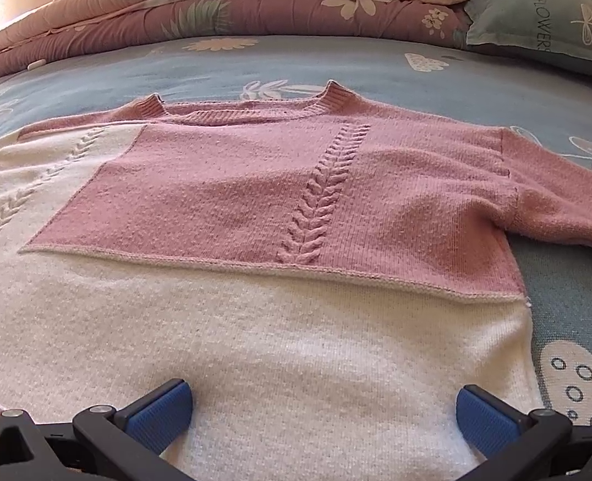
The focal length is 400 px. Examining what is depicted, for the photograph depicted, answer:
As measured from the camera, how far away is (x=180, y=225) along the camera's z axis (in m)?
0.22

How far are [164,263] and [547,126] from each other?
1.417ft

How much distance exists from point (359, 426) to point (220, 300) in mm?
84

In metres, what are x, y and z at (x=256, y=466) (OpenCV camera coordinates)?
(-0.014, 0.073, 0.119)

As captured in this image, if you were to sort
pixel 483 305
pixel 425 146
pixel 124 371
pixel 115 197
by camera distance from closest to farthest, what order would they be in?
pixel 124 371 < pixel 483 305 < pixel 115 197 < pixel 425 146

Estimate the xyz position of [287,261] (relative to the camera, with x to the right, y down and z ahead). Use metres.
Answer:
(-0.004, 0.010, 0.196)

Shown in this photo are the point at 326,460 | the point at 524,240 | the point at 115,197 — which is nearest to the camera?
the point at 326,460

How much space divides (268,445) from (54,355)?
10.5cm

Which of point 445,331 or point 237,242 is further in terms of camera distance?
point 237,242

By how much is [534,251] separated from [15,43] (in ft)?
4.58

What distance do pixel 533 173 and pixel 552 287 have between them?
0.401 ft

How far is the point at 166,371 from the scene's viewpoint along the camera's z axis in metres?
0.15

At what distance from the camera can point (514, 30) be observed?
636 millimetres

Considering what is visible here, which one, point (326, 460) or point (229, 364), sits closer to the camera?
point (326, 460)

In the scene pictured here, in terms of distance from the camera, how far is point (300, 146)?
0.980 feet

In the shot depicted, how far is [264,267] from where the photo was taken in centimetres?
19.2

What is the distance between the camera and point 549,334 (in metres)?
0.16

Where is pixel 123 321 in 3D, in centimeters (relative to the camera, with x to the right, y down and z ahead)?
(-7.8, 3.4, 17.1)

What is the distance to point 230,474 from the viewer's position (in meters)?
0.12

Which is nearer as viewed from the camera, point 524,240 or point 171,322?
point 171,322

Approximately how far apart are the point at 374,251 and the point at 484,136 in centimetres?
18.4

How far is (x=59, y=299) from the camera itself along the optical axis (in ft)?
0.60

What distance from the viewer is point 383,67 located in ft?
1.79
